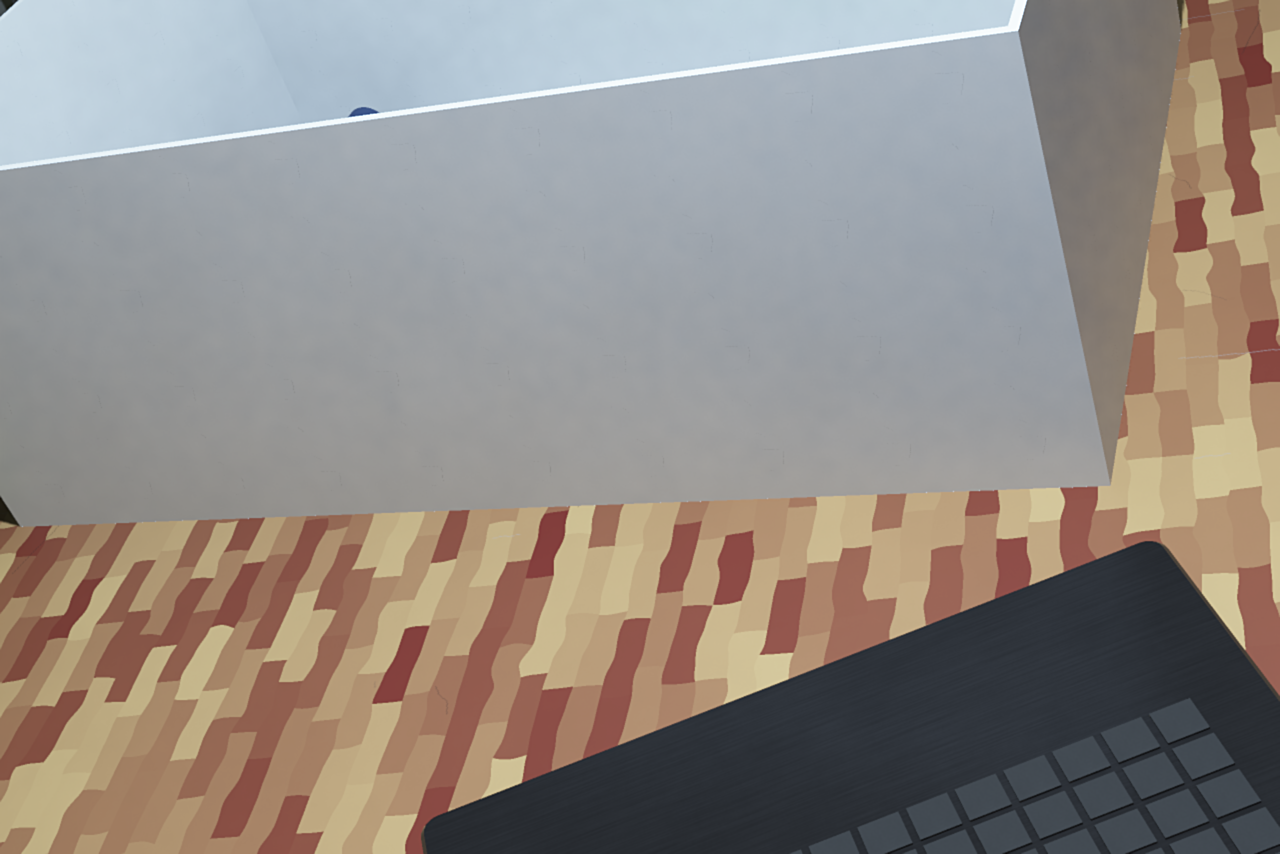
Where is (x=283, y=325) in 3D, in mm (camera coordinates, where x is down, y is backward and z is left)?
(-48, -885, 168)

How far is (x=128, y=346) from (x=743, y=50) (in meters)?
0.451

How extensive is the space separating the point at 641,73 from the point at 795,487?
1.447 feet

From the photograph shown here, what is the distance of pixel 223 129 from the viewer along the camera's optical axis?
4.042ft

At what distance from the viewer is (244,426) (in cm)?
93.9

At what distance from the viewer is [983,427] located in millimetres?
804

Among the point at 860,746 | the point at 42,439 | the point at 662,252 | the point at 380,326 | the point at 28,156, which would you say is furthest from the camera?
the point at 28,156

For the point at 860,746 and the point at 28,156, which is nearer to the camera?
the point at 860,746

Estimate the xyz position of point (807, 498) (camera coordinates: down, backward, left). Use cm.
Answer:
(3.3, -85.9, -7.7)

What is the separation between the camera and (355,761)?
0.812 meters

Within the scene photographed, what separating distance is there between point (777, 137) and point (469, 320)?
7.23 inches

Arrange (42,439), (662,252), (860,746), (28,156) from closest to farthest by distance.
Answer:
(860,746)
(662,252)
(42,439)
(28,156)

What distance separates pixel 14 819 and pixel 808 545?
1.247 ft

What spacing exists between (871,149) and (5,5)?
2.141 m

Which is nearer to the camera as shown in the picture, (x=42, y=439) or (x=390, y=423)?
(x=390, y=423)

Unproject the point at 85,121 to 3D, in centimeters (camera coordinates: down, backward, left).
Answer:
(-18.0, -110.8, 32.8)

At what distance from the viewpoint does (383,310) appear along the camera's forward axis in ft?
2.822

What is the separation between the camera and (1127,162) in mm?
889

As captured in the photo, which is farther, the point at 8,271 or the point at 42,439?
the point at 42,439

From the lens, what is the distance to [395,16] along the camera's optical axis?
1237mm

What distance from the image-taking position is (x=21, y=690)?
0.926 m

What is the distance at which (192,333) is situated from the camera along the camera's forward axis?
2.974 ft

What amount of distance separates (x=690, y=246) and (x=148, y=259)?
0.886ft
